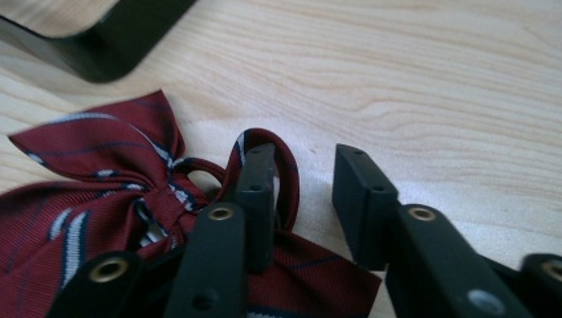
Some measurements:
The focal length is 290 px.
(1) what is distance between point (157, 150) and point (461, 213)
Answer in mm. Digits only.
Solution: 115
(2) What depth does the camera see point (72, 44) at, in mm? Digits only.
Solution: 120
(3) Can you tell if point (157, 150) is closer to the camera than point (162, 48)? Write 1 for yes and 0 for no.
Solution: 1
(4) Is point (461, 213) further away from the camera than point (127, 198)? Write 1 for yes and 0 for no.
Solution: 1
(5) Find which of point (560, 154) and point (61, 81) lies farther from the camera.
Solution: point (61, 81)
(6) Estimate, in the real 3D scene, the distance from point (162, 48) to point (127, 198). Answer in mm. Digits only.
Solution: 98
